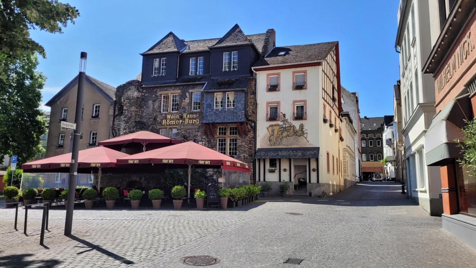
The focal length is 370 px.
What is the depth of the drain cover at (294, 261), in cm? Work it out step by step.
Endpoints: (283, 263), (303, 259)
True size ≈ 38.9 cm
Size in pixels = √((303 - 283)² + (263 - 259)²) = 20 px
Depth = focal length × true size / size in pixels = 370 × 38.9 / 20 = 719.6 cm
